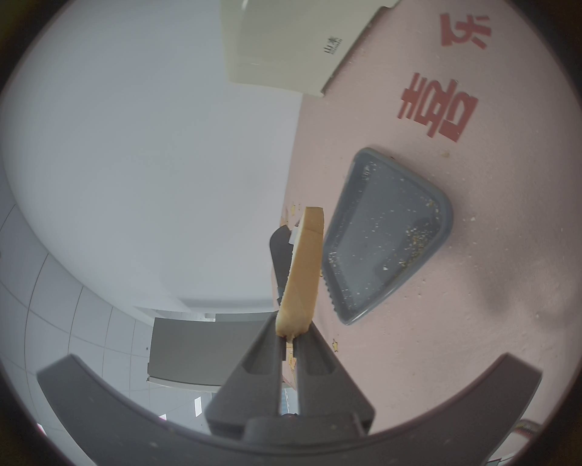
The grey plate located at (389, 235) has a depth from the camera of 0.11 m.
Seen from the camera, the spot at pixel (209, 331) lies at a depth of 0.94 m.
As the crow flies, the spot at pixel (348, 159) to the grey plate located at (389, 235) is 0.10 m.
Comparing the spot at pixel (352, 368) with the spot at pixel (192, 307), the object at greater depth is the spot at pixel (192, 307).
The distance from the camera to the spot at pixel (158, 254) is 0.68 m.
